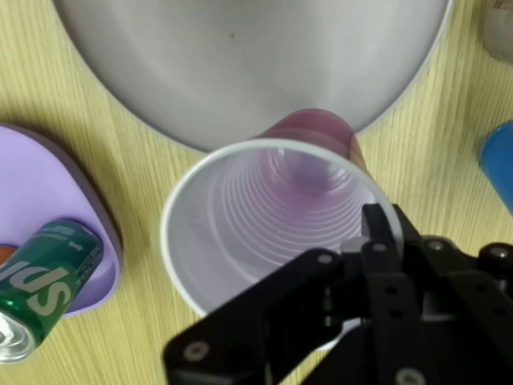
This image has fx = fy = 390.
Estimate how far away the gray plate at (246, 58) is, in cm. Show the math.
Physical size ≈ 23.2 cm
Edge pixels: (95, 76), (416, 76)
Apparent size = 416 - 95 = 321 px
Distance = focal length × physical size / apparent size = 390 × 23.2 / 321 = 28.2 cm
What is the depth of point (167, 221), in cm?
14.6
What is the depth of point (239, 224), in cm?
19.8
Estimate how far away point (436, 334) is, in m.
0.09
